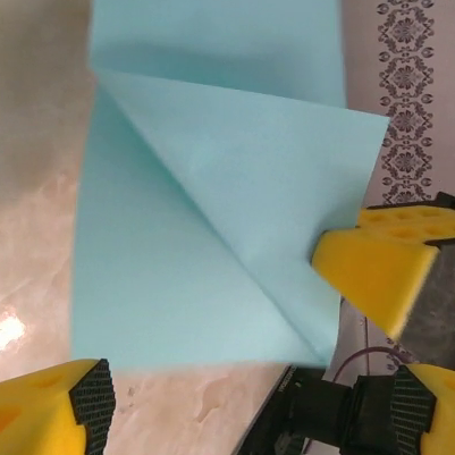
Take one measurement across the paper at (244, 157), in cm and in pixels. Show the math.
Real size: about 9.6 cm
Edges: (87, 145), (371, 168)
Size in pixels = sqrt((371 - 87)^2 + (168 - 145)^2) = 285 px
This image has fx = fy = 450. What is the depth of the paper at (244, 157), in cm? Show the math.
Depth = focal length * real size / size in pixels = 450 * 9.6 / 285 = 15.2 cm
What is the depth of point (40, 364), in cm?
21.9
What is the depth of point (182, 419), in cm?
32.6
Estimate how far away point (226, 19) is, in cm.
15.6
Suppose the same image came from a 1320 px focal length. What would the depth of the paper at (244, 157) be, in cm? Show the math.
Depth = focal length * real size / size in pixels = 1320 * 9.6 / 285 = 44.5 cm
